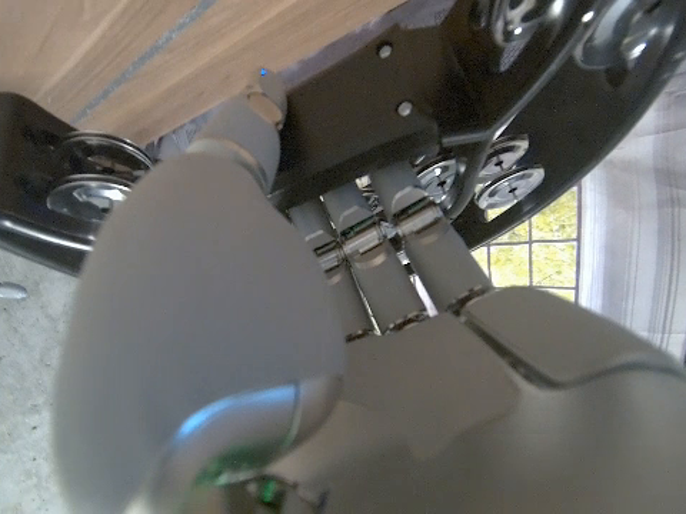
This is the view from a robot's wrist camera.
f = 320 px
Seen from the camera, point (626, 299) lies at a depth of 47 cm.
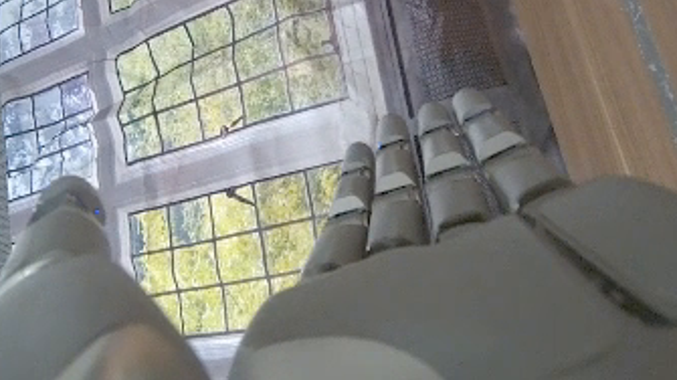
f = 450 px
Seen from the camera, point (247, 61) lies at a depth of 56 cm.
